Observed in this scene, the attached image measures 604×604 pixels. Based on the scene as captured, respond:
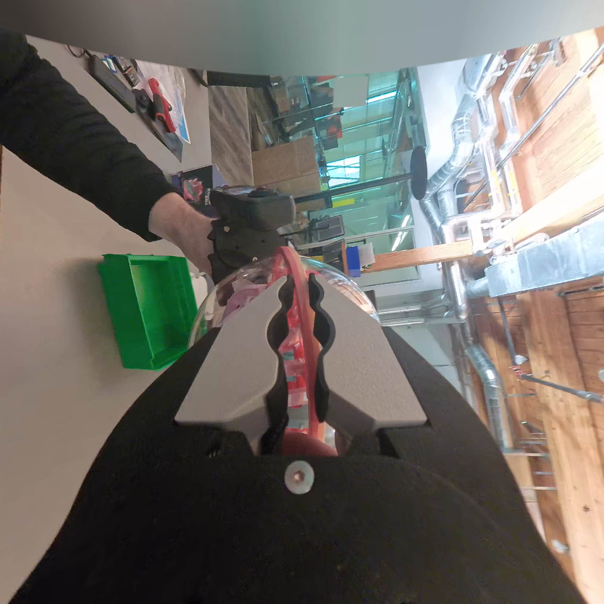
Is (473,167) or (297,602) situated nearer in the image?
(297,602)

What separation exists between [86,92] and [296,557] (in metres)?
0.984

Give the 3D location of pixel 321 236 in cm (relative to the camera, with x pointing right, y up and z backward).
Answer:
(22.8, 77.2, -298.4)

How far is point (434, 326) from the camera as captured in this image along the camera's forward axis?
15.310ft

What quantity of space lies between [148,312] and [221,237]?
1.989 feet

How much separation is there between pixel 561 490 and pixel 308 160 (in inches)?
189.36

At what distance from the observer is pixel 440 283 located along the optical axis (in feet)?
13.689

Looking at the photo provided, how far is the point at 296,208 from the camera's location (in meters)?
3.991

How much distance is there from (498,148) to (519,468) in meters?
3.666

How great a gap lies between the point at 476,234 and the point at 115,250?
3169 mm

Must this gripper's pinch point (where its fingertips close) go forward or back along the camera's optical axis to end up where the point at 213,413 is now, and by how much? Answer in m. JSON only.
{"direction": "back", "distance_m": 0.088}

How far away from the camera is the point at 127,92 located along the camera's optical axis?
75.2 cm

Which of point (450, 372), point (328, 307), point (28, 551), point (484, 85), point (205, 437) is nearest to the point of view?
point (205, 437)

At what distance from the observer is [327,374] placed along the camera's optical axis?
0.076 m

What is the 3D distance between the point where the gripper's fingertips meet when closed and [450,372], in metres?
5.317

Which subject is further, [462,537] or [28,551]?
[28,551]

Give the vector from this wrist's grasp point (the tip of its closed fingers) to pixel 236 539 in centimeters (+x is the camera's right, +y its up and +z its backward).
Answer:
(-1.1, -5.4, 11.1)

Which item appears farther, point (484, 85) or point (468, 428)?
point (484, 85)

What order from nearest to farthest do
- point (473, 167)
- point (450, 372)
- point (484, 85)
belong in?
point (484, 85), point (473, 167), point (450, 372)

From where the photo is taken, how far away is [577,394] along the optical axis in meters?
1.993

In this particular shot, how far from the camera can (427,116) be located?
3223mm

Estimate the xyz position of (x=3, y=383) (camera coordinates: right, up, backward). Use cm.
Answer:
(-49.7, -13.7, -42.3)

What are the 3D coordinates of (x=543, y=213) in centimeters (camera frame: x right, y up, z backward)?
(202.1, 74.1, -212.1)

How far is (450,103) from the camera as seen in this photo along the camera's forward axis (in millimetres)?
3164

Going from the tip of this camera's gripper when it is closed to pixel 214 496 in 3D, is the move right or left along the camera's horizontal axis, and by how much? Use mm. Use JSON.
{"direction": "left", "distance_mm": 17}

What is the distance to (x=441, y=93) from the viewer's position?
10.506 feet

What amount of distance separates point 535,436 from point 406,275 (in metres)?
2.825
